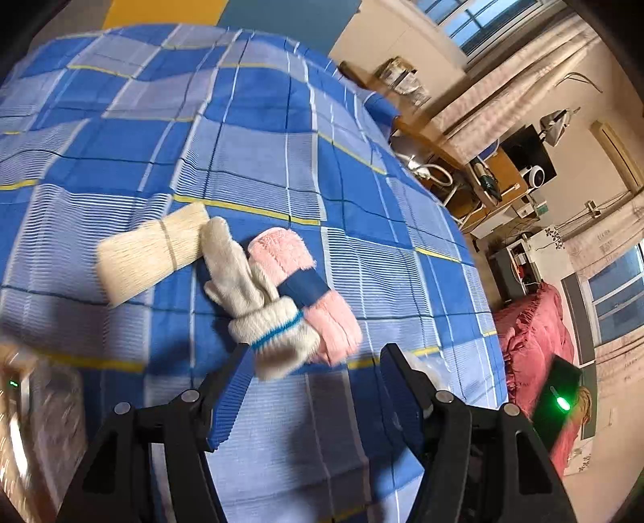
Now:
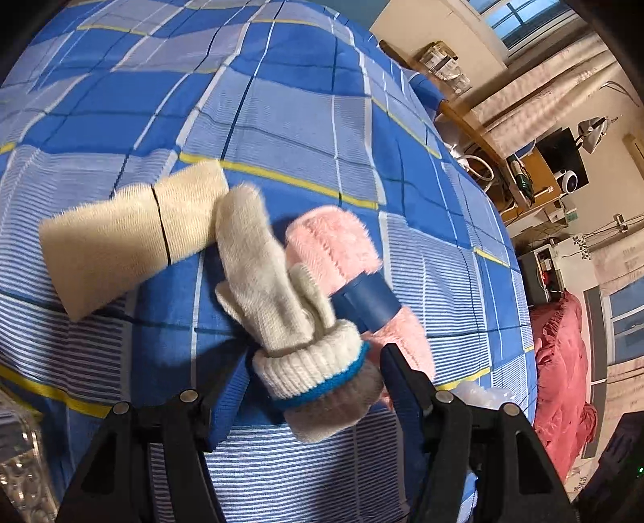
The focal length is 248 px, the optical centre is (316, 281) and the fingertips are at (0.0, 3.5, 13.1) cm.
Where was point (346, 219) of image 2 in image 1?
[287, 235]
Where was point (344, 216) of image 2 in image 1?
[286, 233]
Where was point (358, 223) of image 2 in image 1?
[296, 237]
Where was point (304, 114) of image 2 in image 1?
[264, 153]
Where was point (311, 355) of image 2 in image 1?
[262, 315]
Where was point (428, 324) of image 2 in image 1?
[367, 309]
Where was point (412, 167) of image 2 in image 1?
[353, 187]
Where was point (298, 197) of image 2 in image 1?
[258, 222]
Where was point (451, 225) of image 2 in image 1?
[391, 231]
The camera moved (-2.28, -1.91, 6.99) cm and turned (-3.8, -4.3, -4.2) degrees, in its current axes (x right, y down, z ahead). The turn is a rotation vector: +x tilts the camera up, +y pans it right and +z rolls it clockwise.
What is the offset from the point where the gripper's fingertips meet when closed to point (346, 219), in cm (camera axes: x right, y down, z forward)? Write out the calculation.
Match in image 1: (287, 235)
Lens distortion: small
Without the rotation = (287, 235) rotated by (3.8, 4.3, 4.2) degrees = (310, 217)
Shift in x = 310 - 346 = -36 px
Pixels from centre = 310 - 316 = -6 px
Depth = (focal length * move right - pixels from centre * move ahead) / shift = (248 * (-2.28) - (-6) * 6.99) / (-36) = (-565.44 - (-41.94)) / (-36) = -523.5 / (-36) = 14.5 cm
Right of the camera = (x - centre x) * depth / focal length = (346 - 316) * 14.5 / 248 = 1.8 cm
Down from the camera = (y - centre y) * depth / focal length = (219 - 281) * 14.5 / 248 = -3.6 cm
Offset = (right, down, depth) - fingertips = (1.8, -3.6, 14.5) - (0.0, 3.5, 13.1) = (1.8, -7.1, 1.4) cm
Between the fingers? no
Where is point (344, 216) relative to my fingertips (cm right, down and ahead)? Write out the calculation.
Match in image 1: (286, 233)
Lens distortion: small
Without the rotation = (286, 233) rotated by (3.8, 4.3, 4.2) degrees = (309, 215)
Shift in x = 309 - 344 = -35 px
Pixels from centre = 309 - 316 = -7 px
Depth = (focal length * move right - pixels from centre * move ahead) / shift = (248 * (-2.28) - (-7) * 6.99) / (-35) = (-565.44 - (-48.93)) / (-35) = -516.51 / (-35) = 14.8 cm
Right of the camera = (x - centre x) * depth / focal length = (344 - 316) * 14.8 / 248 = 1.7 cm
Down from the camera = (y - centre y) * depth / focal length = (216 - 281) * 14.8 / 248 = -3.9 cm
Offset = (right, down, depth) - fingertips = (1.7, -3.9, 14.8) - (0.0, 3.5, 13.1) = (1.7, -7.4, 1.7) cm
Between the fingers? no
